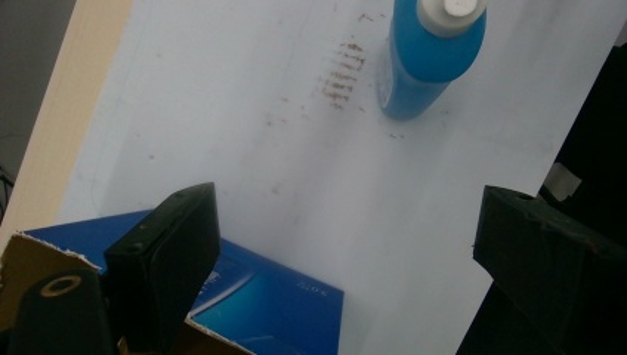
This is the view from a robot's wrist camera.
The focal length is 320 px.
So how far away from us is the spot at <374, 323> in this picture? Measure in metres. Looks like 0.360 metres.
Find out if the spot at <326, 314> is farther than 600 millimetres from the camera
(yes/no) no
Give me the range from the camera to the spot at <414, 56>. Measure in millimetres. The spot at <414, 56> sits about 185 millimetres away.
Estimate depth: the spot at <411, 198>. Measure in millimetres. It's 348 millimetres away.
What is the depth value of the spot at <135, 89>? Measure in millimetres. 383 millimetres.
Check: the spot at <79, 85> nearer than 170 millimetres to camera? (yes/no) no
